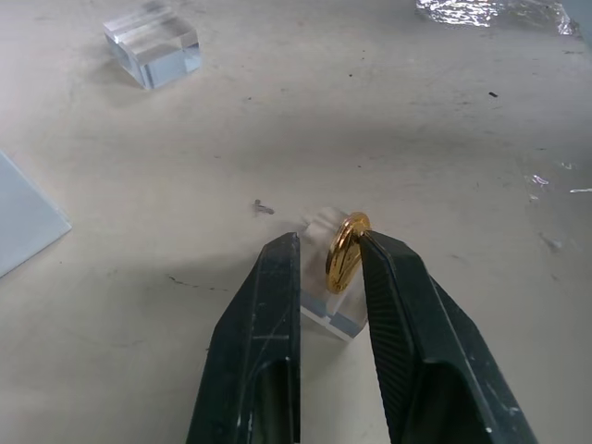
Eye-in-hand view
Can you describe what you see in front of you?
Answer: A shiny gold-coloured disc, like a coin, stands on edge in a clear block between two dark gripper fingers. Another clear block sits on the pale, scuffed surface toward the upper left, and a light-coloured flat item pokes in at the left edge. Some crinkled, shiny clear or silvery material lies at the top right.
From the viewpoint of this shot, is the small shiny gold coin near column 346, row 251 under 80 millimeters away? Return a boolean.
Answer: false
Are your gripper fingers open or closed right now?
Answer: Partly open
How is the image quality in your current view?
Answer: A bit soft and hazy
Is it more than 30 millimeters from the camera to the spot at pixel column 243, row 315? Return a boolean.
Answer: true
